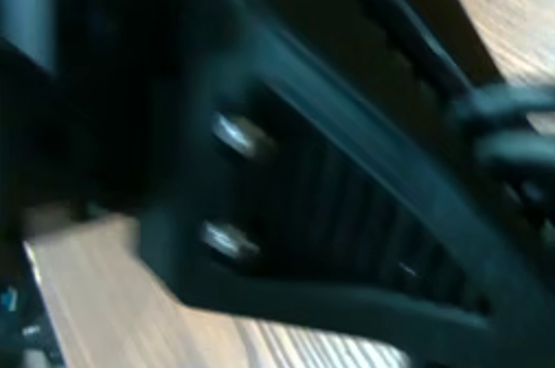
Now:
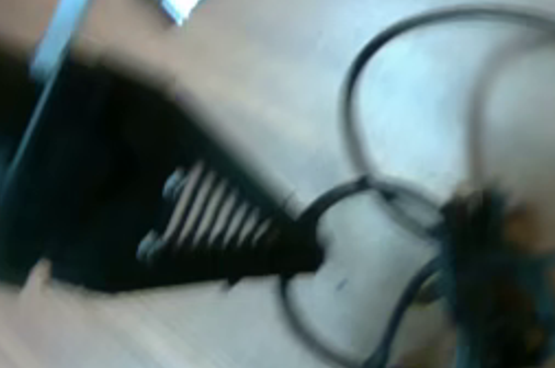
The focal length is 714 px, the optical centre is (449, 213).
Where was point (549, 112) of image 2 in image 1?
out of view
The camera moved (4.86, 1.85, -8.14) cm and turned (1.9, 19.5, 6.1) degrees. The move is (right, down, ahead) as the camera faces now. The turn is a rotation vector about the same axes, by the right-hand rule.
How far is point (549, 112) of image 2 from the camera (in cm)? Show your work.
In image 1: out of view, so can't triangulate
Depth: about 35.5 cm
